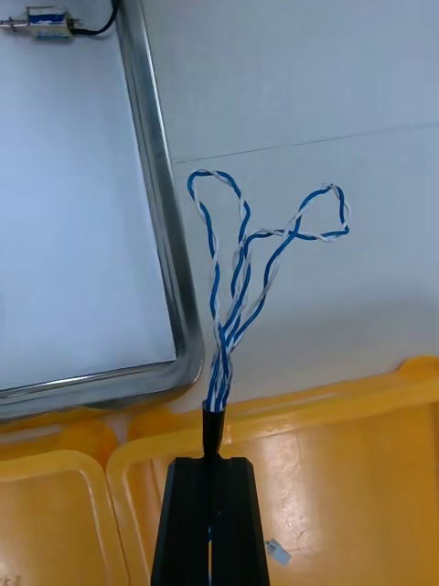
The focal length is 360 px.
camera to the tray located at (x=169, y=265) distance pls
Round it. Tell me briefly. About 11 in from the camera.
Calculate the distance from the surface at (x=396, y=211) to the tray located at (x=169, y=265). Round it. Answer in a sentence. The distance is about 8 in.
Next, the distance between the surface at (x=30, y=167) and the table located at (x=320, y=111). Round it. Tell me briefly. About 9 in, straight-line.
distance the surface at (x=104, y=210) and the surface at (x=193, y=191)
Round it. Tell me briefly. Best guess: 3 in.
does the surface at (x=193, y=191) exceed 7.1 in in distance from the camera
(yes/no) Yes.
